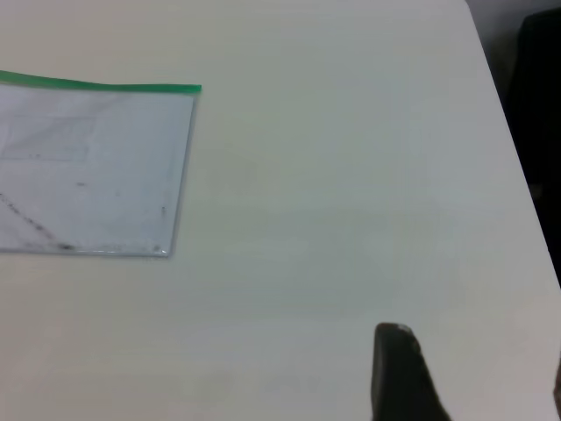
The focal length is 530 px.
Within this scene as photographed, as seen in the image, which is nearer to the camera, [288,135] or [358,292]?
[358,292]

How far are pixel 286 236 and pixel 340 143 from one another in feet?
0.440

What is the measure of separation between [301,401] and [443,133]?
0.336 meters

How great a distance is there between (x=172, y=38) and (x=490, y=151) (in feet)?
1.340

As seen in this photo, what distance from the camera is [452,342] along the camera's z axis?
0.478 meters

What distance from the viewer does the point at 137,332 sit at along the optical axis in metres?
0.481

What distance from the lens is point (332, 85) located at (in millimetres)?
641

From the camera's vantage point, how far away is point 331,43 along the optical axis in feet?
2.225

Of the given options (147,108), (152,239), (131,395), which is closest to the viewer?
(131,395)

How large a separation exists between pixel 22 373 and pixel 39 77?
35.6 cm

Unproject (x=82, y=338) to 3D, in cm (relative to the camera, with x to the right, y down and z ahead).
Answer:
(-17.2, 11.0, 47.8)

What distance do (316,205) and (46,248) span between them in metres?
0.270

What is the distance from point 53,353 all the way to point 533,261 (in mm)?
452

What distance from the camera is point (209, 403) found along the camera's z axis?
1.476 feet

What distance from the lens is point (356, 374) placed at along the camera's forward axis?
462 millimetres

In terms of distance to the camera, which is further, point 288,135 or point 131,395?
point 288,135

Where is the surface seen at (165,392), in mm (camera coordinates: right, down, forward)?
(-94, 150, 454)

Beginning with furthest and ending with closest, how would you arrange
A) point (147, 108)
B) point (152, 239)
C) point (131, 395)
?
point (147, 108), point (152, 239), point (131, 395)

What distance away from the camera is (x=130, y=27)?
690 millimetres

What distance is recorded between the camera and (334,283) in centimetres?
50.7

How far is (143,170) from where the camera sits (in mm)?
574

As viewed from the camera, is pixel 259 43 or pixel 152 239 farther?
pixel 259 43

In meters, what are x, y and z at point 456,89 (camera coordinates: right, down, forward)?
(0.214, -0.150, 0.639)
